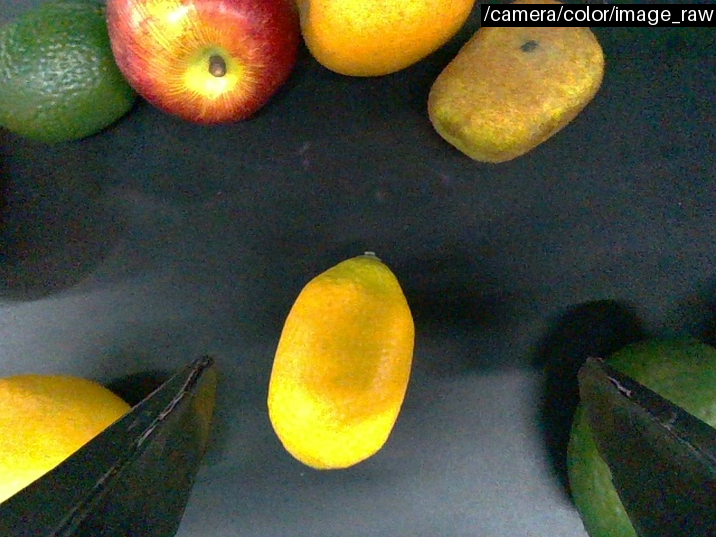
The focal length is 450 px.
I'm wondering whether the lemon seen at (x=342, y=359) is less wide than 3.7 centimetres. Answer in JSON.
{"answer": false}

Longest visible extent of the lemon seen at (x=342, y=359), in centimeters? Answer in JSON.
{"answer_cm": 8.5}

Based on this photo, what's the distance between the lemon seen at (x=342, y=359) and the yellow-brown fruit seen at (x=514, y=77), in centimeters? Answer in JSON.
{"answer_cm": 12.8}

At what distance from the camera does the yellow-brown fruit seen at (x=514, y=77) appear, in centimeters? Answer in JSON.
{"answer_cm": 17.4}

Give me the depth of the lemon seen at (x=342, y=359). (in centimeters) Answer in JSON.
{"answer_cm": 15.6}

